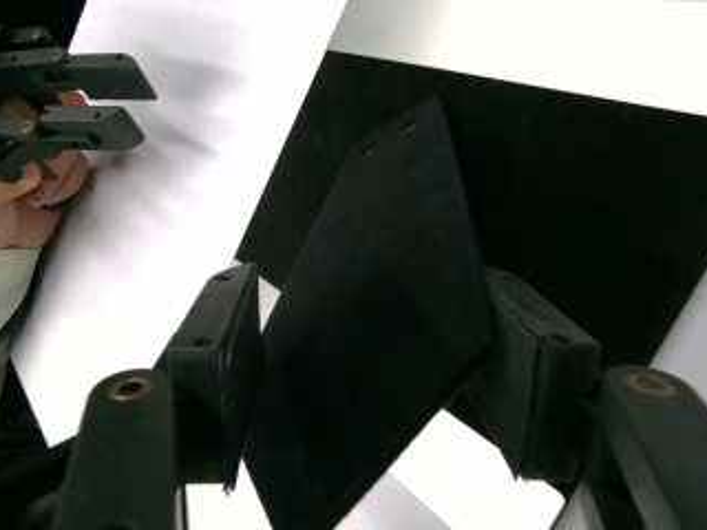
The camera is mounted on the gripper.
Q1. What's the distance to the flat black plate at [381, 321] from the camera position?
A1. 0.088 meters

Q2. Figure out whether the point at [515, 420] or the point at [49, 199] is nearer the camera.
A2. the point at [515, 420]

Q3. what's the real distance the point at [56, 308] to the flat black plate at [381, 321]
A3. 0.317 meters

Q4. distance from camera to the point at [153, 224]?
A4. 0.270 meters

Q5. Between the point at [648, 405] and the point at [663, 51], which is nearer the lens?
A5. the point at [648, 405]

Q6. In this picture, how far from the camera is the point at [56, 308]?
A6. 0.321 meters

